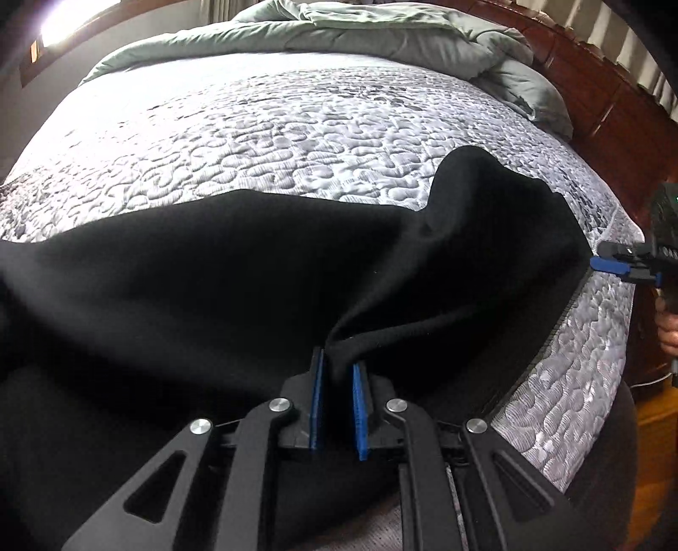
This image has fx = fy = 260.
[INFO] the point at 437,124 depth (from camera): 307 mm.
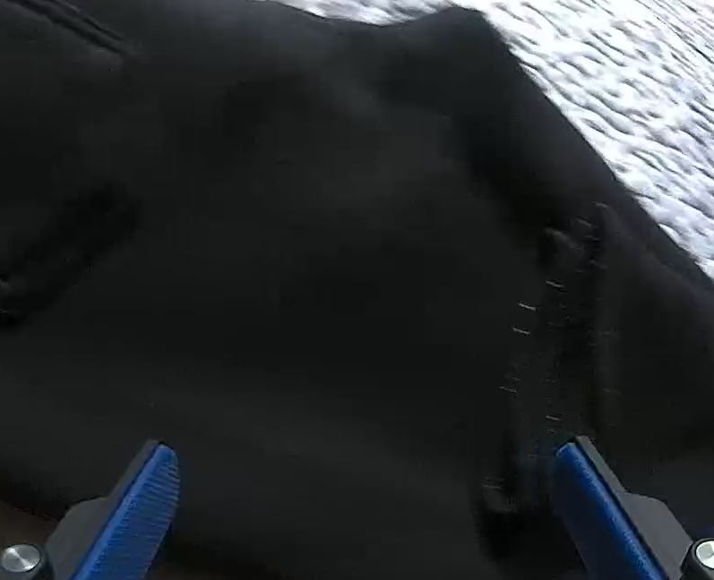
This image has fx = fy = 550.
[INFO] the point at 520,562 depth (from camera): 168 mm.
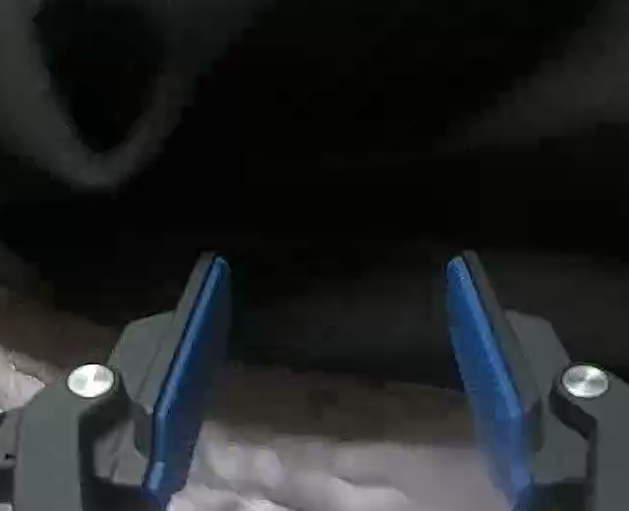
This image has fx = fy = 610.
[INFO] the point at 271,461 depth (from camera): 162 mm.
